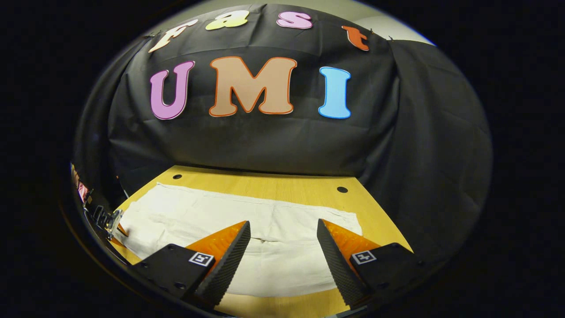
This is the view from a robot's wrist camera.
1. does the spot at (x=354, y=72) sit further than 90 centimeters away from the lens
no
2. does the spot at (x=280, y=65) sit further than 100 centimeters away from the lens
no
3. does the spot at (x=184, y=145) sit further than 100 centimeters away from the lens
no
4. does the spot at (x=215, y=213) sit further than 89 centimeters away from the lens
no
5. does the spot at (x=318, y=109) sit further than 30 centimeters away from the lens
yes
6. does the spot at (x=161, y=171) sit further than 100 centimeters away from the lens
no
